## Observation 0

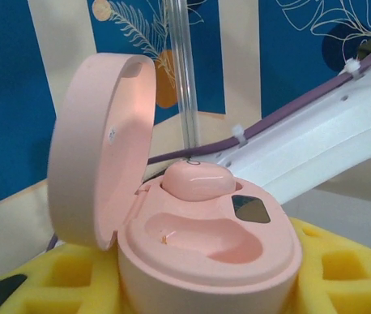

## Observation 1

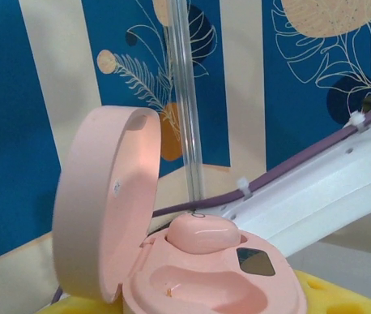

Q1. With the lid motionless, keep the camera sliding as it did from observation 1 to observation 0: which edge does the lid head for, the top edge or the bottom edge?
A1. the top edge

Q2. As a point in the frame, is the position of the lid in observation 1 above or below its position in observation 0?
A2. below

